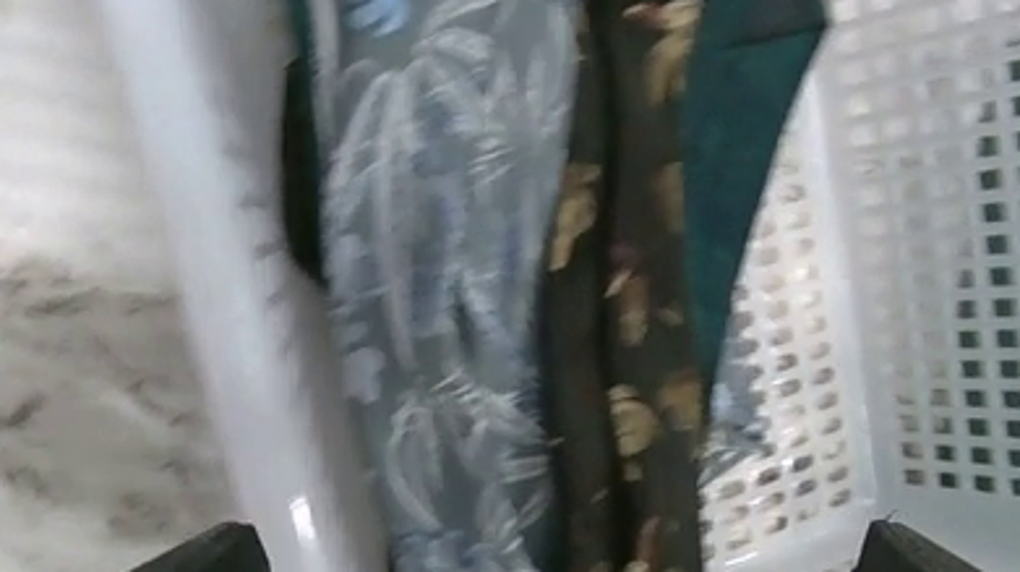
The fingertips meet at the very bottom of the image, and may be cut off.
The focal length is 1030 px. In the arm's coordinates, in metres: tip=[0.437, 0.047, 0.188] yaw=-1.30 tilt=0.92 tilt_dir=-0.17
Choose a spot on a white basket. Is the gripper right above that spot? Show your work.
White basket: at (956, 306)
Going straight down, the gripper lands at: (365, 471)
Error right in the picture ≈ 0.205 m
Error up in the picture ≈ 0.042 m
Picture right, in the arm's axes = (cos(yaw), sin(yaw)) = (cos(-1.30), sin(-1.30)) = (0.267, -0.964)
Picture up, in the arm's axes = (-sin(yaw), cos(yaw)) = (0.964, 0.267)
Move = error right × picture right + error up × picture up = 0.205 × (0.267, -0.964) + 0.042 × (0.964, 0.267) = (0.095, -0.186) m
New position = tip + move = (0.437, 0.047) + (0.095, -0.186) = (0.532, -0.139) m
Distance to move = √(0.095² + (-0.186)²) = 0.209 m
Lined up (within 0.02 m)? 0.209 ≥ 0.02, so no
